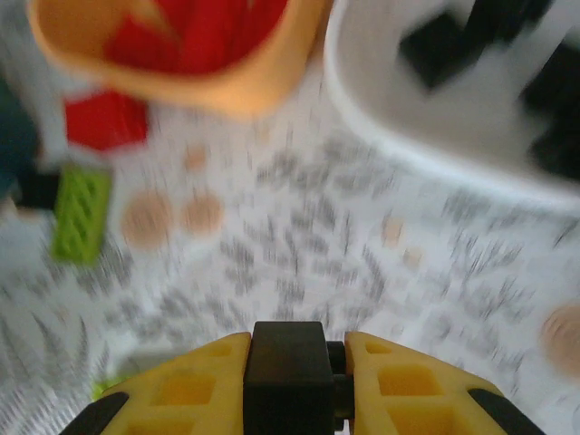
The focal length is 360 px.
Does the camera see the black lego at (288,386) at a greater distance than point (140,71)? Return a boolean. False
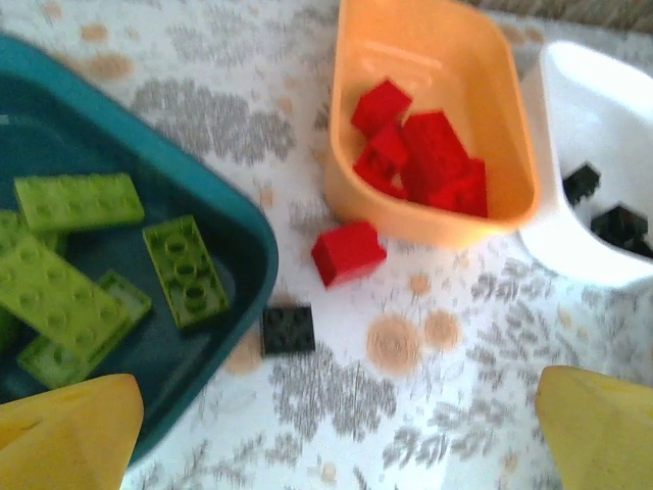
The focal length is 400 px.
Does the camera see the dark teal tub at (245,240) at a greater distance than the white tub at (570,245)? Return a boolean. False
